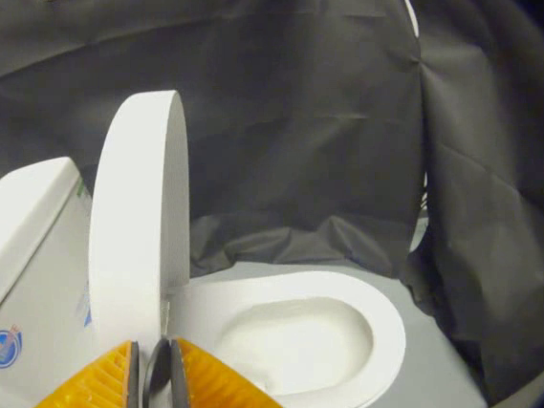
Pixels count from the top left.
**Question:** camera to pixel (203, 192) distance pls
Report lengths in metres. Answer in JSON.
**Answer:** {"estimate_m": 1.067}

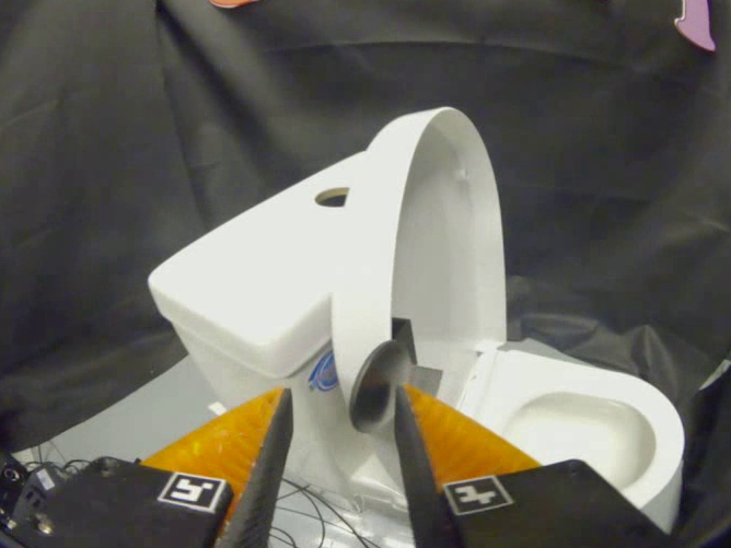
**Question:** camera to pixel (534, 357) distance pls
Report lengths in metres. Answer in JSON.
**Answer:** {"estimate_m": 0.486}

